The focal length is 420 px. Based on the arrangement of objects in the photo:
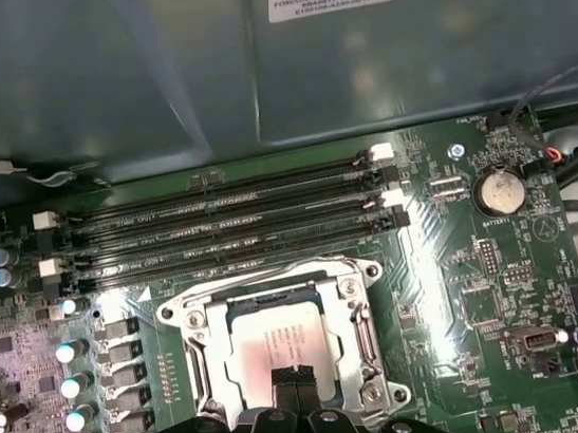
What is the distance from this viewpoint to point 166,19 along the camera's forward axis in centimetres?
8.8

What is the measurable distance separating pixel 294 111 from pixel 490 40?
0.222 feet

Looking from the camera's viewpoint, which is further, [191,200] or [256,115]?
[191,200]

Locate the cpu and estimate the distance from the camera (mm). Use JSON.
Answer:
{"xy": [282, 338], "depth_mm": 179}

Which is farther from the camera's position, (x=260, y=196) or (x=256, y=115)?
(x=260, y=196)

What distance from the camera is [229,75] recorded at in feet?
0.389

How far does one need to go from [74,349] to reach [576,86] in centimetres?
25.7

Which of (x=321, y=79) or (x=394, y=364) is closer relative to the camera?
(x=321, y=79)

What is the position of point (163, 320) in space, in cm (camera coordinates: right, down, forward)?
(-5.6, 4.6, 18.4)

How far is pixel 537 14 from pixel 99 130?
140mm

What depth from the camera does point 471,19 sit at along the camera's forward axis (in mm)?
117

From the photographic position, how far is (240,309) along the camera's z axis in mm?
182

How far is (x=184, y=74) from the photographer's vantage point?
0.370 ft

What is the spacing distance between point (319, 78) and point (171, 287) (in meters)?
0.112

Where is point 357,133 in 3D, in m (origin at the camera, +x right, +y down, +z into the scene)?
(0.032, -0.038, 0.197)

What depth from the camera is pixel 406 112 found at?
18.8 centimetres

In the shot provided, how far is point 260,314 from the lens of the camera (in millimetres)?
180

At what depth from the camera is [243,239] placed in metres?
0.190
